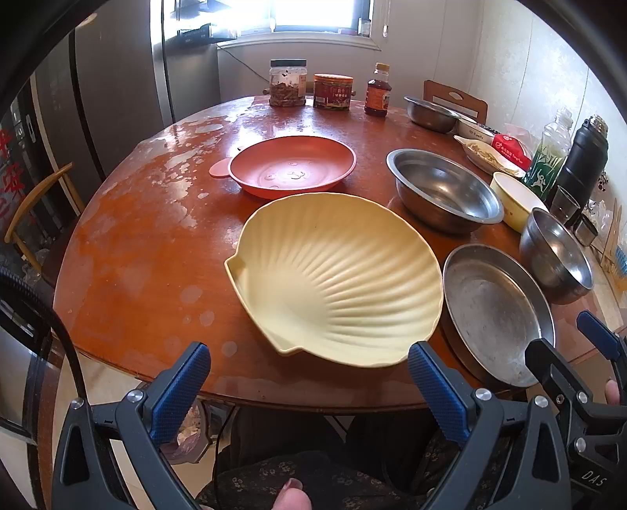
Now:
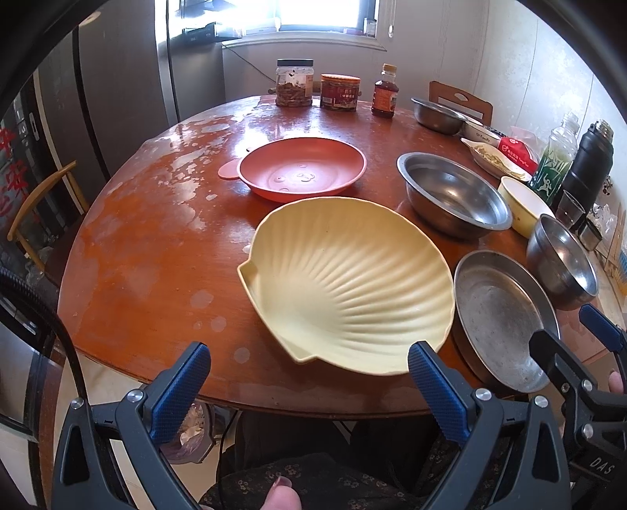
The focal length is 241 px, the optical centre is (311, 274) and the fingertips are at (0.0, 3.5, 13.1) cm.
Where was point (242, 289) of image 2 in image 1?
[229, 283]
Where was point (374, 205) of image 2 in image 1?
[363, 200]
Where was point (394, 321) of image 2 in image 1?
[382, 315]
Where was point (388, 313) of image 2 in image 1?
[376, 306]
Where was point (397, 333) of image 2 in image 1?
[385, 326]
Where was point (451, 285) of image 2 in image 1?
[440, 278]
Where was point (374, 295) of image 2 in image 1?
[362, 288]
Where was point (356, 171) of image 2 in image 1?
[345, 168]
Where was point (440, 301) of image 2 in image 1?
[429, 295]
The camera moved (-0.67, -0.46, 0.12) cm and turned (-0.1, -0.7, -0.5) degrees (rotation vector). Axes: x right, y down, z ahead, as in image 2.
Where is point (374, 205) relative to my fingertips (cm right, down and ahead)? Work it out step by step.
In image 1: (363, 200)
Lens distortion: small
Without the rotation = (363, 200) rotated by (0.1, 0.7, 0.5) degrees = (367, 200)
Disparity in x = 367 - 374 = -7 px, too small to triangulate
Depth: about 19.7 cm
Right of the camera: about 5.4 cm
Down from the camera: about -5.9 cm
Offset = (right, down, depth) - fingertips = (5.4, -5.9, 19.7) - (0.0, 3.5, 13.1) = (5.4, -9.4, 6.6) cm
Is that point where the fingertips would close? no
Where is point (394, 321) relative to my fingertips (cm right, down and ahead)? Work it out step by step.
In image 1: (382, 315)
Lens distortion: small
Without the rotation = (382, 315) rotated by (0.1, 0.7, 0.5) degrees = (385, 315)
Disparity in x = 385 - 394 = -9 px, too small to triangulate
Depth: about 15.5 cm
Right of the camera: about 5.6 cm
Down from the camera: about 3.2 cm
Offset = (right, down, depth) - fingertips = (5.6, 3.2, 15.5) - (0.0, 3.5, 13.1) = (5.6, -0.3, 2.4) cm
Is that point where the fingertips would close? no
